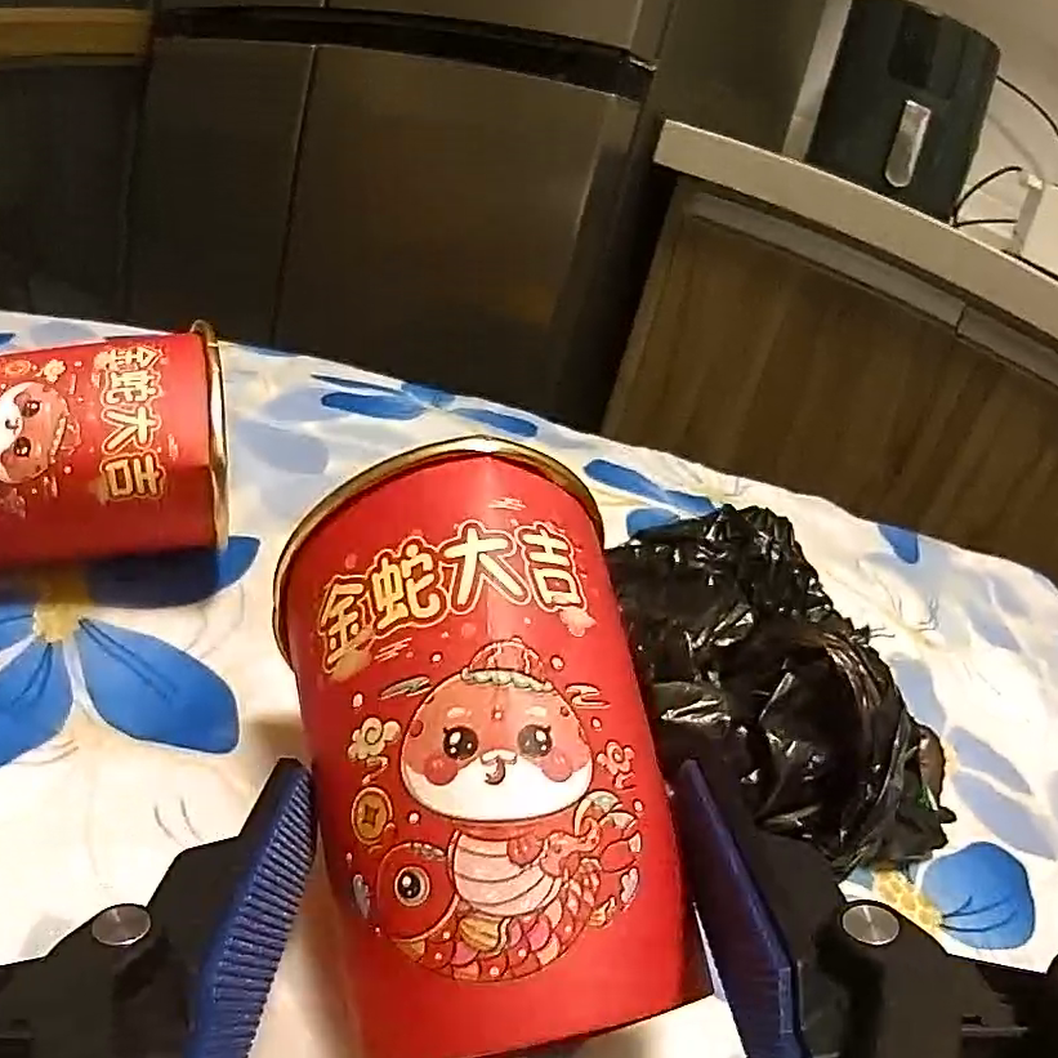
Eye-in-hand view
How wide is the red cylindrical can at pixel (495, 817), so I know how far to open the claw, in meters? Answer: Roughly 0.05 meters.
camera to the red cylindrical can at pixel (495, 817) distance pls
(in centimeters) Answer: 9 centimeters, roughly.
